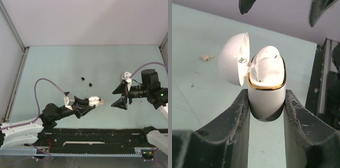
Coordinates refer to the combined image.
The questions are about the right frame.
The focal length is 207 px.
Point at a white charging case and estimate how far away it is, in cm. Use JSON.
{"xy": [265, 92], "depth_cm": 11.1}
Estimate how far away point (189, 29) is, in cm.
64.5
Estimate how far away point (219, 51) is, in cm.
57.9
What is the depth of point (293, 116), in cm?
9.4
